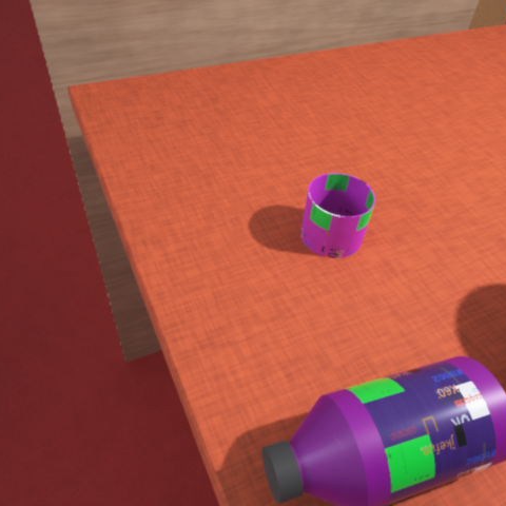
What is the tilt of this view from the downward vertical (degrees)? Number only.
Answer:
43
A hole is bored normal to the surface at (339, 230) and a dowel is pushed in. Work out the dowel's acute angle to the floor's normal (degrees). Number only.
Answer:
90
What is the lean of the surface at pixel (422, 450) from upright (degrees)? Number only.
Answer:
53
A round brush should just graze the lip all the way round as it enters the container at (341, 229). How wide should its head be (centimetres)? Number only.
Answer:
6
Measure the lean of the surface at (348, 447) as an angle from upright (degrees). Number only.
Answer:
52
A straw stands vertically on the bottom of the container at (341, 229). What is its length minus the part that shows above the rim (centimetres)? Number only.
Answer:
4
